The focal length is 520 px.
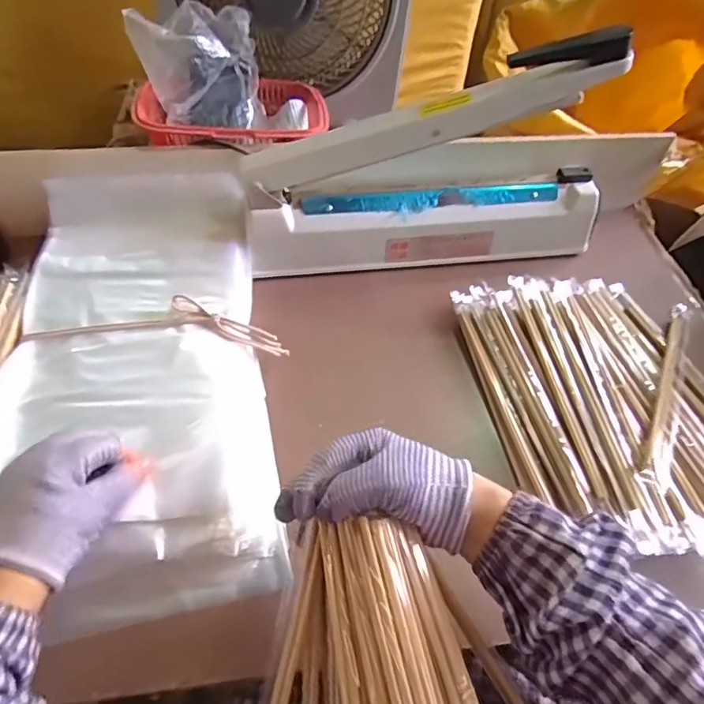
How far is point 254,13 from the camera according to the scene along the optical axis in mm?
635

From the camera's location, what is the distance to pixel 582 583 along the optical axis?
0.289 m

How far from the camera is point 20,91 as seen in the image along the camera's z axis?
86.0 centimetres

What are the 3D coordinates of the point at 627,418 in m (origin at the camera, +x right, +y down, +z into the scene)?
(0.252, 0.061, 0.477)

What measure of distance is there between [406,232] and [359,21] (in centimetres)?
29.9

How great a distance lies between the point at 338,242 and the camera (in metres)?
0.587

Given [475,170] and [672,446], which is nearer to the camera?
[672,446]

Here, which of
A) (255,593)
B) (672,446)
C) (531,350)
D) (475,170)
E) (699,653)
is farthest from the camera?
(475,170)

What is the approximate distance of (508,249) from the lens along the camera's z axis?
61.4 centimetres

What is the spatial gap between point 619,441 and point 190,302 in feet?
1.363

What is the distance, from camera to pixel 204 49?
58.6 cm

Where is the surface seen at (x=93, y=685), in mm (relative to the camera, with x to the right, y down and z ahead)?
(-179, 231, 362)

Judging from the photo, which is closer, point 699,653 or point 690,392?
point 699,653

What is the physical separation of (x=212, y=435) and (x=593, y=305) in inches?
16.67

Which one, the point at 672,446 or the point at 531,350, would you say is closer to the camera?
the point at 672,446

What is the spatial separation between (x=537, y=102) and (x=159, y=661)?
595 millimetres

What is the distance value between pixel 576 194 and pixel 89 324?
1.767ft

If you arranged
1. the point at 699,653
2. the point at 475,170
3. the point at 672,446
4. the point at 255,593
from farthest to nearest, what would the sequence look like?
the point at 475,170 → the point at 672,446 → the point at 255,593 → the point at 699,653

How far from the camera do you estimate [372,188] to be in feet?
1.918

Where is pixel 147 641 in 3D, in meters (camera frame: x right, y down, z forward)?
(-0.150, 0.212, 0.383)

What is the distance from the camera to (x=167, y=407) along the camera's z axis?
1.475 feet

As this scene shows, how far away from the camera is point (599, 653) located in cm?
28.4

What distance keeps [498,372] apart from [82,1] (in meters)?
0.860
